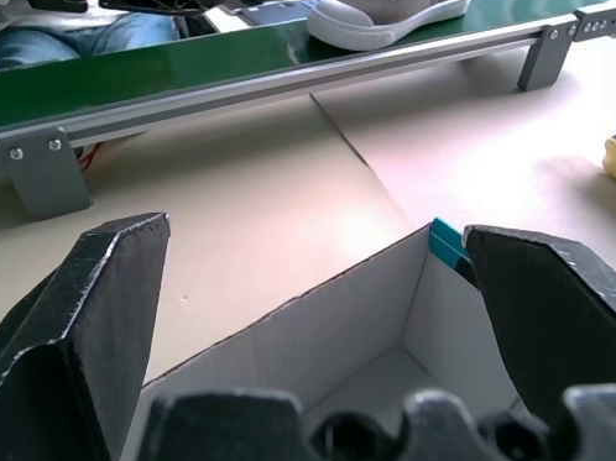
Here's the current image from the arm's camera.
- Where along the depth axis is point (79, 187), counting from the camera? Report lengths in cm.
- 31.9 cm.
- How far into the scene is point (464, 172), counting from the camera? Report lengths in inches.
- Around 15.2 in.
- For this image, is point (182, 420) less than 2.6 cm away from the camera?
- No
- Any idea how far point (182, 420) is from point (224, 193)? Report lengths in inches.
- Looks like 12.4 in.
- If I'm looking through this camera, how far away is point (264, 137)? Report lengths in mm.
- It's 409 mm away.
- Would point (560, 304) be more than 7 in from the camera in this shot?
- No
